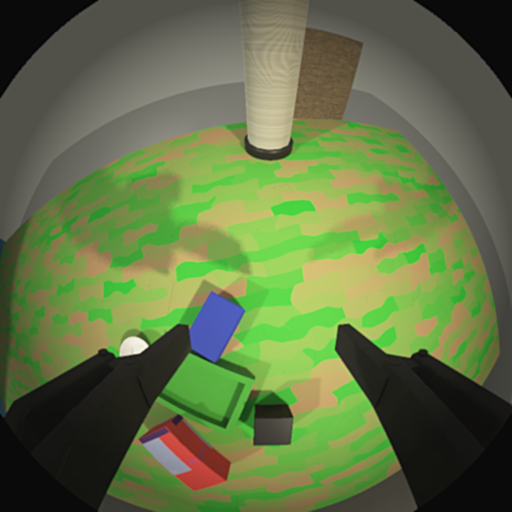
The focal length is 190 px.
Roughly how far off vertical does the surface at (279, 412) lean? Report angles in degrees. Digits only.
1
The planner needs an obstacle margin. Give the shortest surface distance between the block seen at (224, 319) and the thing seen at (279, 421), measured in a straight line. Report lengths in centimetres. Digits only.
6.6
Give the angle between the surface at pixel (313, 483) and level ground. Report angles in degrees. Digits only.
0
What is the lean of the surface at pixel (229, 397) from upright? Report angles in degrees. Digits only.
90
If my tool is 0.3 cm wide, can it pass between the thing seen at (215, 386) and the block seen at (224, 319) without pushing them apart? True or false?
True.
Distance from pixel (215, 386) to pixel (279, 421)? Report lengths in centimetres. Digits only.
7.7
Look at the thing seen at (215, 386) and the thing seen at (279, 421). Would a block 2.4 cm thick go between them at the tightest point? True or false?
False.
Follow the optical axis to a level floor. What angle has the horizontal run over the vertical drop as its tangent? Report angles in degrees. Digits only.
22
